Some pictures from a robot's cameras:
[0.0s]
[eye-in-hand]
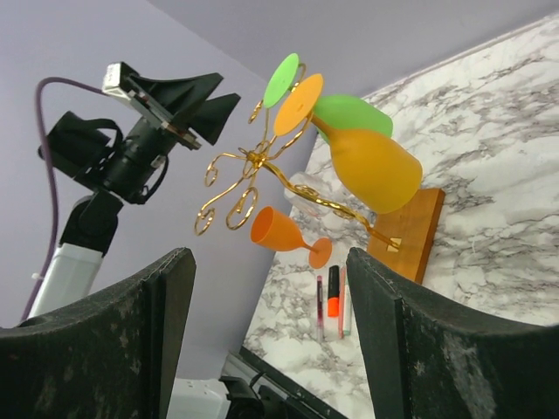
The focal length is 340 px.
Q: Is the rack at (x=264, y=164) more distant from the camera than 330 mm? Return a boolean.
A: true
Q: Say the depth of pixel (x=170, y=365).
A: 117 mm
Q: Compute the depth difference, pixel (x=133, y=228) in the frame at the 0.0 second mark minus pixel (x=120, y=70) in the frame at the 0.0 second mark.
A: 347 mm
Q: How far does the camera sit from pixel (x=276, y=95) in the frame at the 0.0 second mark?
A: 428 mm
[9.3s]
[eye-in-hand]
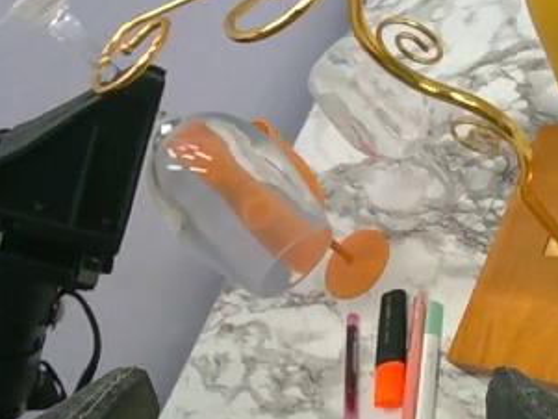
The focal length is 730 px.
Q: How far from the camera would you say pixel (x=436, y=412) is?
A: 526 mm
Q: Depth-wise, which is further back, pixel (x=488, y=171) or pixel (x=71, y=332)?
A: pixel (x=71, y=332)
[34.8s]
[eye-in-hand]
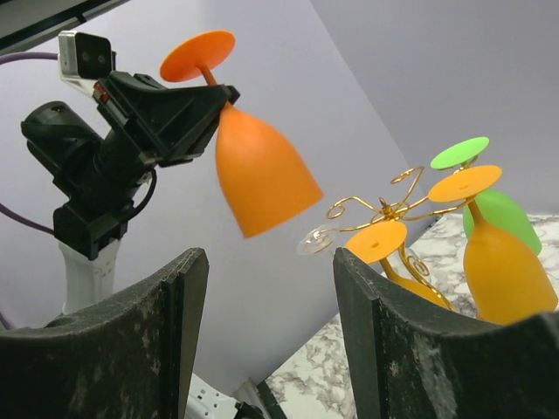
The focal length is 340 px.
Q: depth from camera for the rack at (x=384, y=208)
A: 459 mm
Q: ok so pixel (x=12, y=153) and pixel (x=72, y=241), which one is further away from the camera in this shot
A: pixel (x=12, y=153)
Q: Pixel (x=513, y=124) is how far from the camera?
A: 702 mm
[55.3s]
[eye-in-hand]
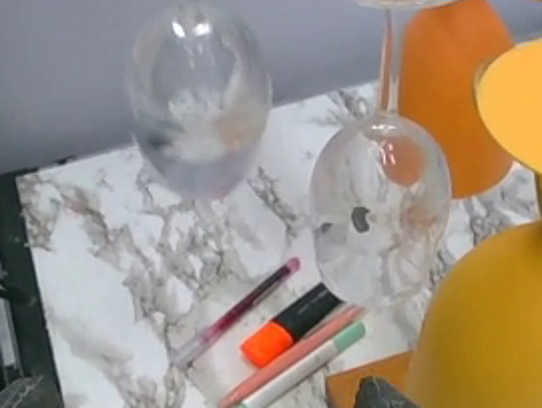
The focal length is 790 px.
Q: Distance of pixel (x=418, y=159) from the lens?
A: 371 mm
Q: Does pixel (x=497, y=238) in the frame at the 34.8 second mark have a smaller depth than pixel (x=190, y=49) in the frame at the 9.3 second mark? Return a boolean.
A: true
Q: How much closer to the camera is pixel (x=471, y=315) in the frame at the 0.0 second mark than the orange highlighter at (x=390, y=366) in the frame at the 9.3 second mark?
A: 492 mm
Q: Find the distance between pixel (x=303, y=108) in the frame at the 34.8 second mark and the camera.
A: 919 mm
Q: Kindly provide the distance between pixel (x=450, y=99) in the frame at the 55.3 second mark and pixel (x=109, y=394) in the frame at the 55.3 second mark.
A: 332 mm
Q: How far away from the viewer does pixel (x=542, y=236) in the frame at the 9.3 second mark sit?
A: 524 mm
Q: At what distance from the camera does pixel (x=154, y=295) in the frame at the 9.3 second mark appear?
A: 816 mm
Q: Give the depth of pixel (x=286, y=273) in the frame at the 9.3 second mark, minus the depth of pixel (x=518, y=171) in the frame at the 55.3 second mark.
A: -357 mm
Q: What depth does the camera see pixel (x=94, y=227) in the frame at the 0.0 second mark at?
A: 429 mm
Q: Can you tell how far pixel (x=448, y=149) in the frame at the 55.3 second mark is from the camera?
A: 444 mm
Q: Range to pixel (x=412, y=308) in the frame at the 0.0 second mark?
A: 80 mm
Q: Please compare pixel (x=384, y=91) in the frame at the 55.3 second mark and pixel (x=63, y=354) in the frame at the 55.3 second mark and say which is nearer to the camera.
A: pixel (x=384, y=91) in the frame at the 55.3 second mark
